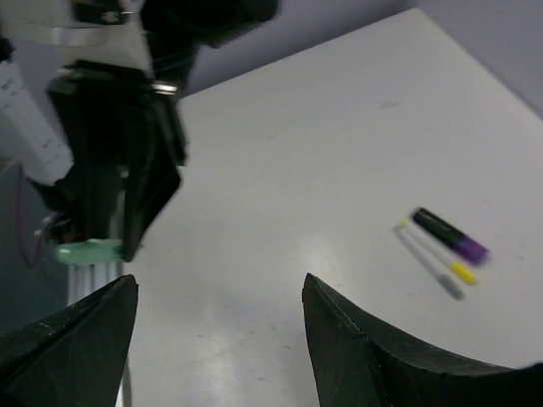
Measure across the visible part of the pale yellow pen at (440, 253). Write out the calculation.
Physical size ≈ 12.4 cm
Edge pixels: (401, 221), (476, 283)
Size in the image = √((476 - 401)² + (283 - 221)²) = 97 px
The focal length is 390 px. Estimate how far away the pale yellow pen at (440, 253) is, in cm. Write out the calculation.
Depth = focal length × physical size / size in the image = 390 × 12.4 / 97 = 49.9 cm
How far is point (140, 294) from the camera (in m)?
0.626
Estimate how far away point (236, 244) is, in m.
0.625
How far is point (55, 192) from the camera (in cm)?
62.6
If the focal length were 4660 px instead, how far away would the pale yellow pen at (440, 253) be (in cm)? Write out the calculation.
Depth = focal length × physical size / size in the image = 4660 × 12.4 / 97 = 595.7 cm
